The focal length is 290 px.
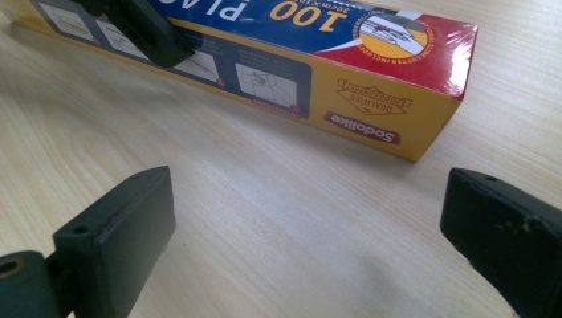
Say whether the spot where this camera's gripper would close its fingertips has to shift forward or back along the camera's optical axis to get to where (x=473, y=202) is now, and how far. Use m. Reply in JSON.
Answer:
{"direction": "back", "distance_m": 0.033}

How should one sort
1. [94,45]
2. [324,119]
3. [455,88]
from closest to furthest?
[455,88]
[324,119]
[94,45]

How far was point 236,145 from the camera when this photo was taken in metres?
0.167

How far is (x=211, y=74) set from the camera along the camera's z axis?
174mm

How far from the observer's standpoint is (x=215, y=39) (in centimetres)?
14.7

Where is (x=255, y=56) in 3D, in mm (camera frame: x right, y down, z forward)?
(-13, -52, 145)

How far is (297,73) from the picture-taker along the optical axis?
142 mm

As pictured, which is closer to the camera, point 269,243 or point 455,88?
point 455,88

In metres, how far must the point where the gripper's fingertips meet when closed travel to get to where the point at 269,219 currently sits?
0.042

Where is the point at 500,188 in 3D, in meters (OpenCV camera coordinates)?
(0.057, 0.008, 0.075)

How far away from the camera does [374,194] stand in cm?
14.8

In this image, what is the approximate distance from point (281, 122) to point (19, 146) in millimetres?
161

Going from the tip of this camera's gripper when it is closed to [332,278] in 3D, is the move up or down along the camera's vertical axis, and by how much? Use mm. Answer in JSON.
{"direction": "down", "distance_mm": 47}

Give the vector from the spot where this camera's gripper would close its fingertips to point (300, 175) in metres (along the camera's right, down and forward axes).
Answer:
(0.002, 0.003, 0.043)

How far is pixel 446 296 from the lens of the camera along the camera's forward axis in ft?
0.403

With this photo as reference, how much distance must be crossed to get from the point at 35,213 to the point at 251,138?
12.1cm

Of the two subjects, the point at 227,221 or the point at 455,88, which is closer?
the point at 455,88

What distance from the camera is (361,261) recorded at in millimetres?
132

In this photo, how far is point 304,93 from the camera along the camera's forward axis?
0.495ft

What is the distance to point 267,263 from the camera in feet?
0.437

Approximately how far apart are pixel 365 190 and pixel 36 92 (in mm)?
226

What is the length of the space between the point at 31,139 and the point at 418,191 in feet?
0.749

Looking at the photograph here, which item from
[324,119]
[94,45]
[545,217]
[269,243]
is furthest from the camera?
[94,45]

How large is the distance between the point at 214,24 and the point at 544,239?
0.148 meters

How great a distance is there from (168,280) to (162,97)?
115 millimetres

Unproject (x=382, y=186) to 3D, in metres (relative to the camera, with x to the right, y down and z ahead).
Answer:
(0.053, 0.014, 0.150)

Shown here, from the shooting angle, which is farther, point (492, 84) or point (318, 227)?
point (492, 84)
